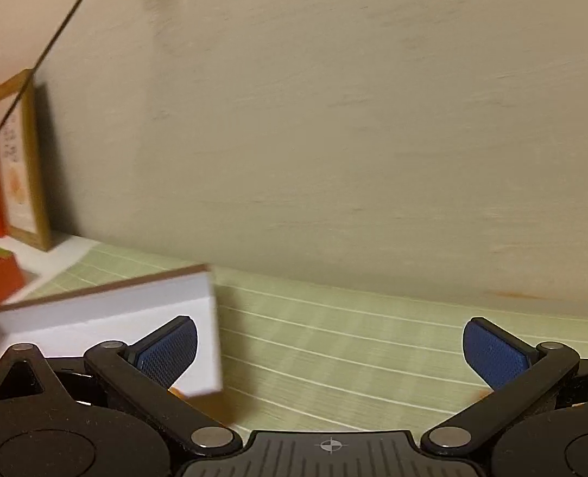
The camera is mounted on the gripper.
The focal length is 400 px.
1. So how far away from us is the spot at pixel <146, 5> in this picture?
454 mm
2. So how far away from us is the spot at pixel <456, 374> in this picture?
316 mm
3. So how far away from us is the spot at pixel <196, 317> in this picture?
450 mm
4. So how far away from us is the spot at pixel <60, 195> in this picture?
749 mm
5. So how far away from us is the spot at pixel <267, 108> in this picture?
438 mm
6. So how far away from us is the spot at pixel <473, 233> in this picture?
384 mm
